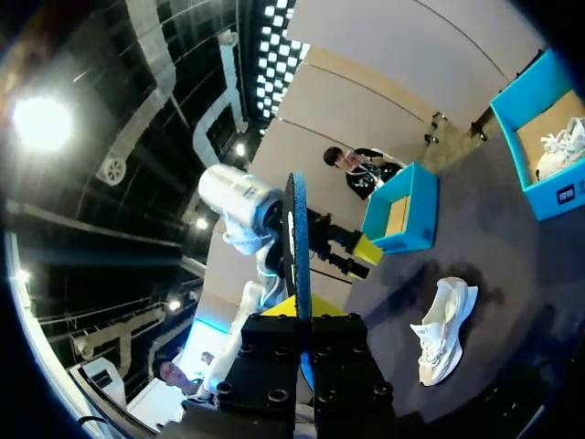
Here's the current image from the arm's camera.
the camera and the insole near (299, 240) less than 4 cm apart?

No.

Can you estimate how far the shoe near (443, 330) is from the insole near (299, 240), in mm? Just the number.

411

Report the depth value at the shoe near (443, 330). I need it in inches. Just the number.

11.1

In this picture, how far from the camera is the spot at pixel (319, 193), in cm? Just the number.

209.0

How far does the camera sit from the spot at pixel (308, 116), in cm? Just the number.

194.4

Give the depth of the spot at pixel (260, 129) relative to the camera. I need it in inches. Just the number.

225.5

